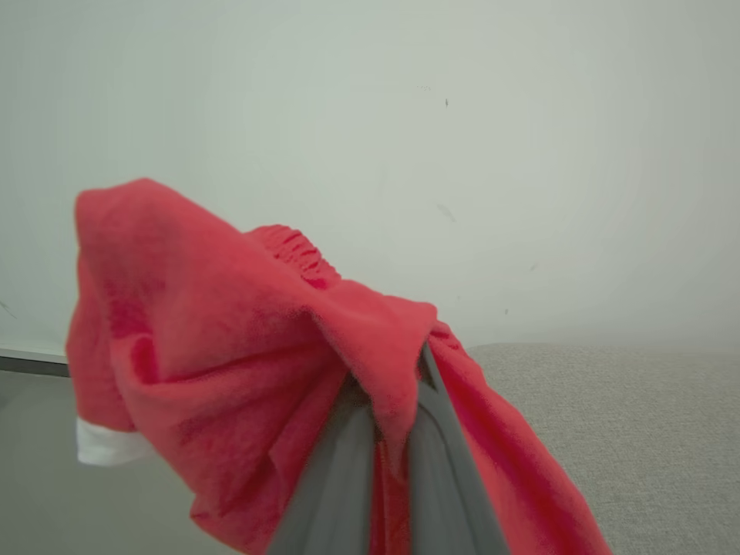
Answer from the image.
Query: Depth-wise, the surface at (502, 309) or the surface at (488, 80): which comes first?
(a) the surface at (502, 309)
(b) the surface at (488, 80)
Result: (b)
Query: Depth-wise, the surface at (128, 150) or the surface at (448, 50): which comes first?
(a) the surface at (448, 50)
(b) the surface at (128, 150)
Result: (a)
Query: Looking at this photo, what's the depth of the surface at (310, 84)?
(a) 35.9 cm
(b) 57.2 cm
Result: (b)
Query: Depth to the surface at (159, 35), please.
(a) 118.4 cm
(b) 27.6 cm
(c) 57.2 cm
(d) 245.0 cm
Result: (c)
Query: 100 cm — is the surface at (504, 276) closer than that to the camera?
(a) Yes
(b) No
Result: (a)
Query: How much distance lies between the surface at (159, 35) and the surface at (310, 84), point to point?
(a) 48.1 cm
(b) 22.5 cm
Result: (b)
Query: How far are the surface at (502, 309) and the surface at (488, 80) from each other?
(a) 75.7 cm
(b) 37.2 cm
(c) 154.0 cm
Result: (b)
